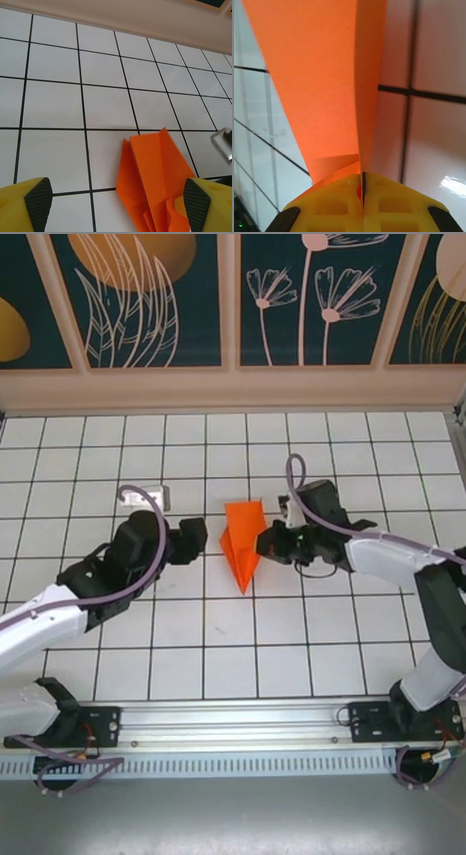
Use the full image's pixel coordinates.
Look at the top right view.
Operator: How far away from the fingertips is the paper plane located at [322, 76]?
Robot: It measures 5.3 cm.
